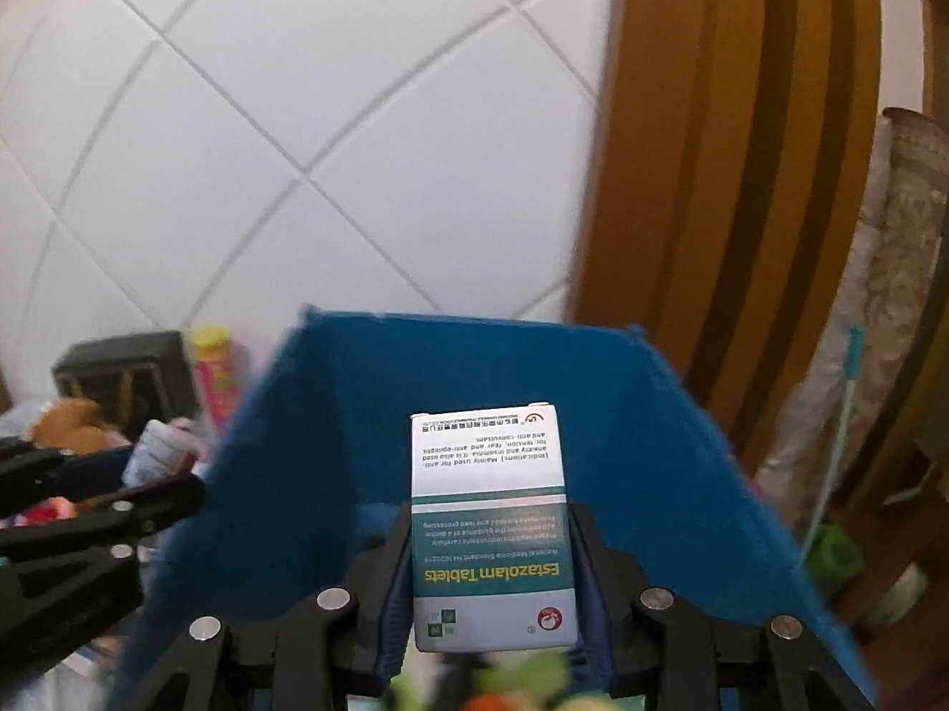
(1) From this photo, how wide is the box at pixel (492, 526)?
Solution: About 3.6 centimetres.
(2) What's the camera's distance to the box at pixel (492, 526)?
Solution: The depth is 9.6 centimetres.
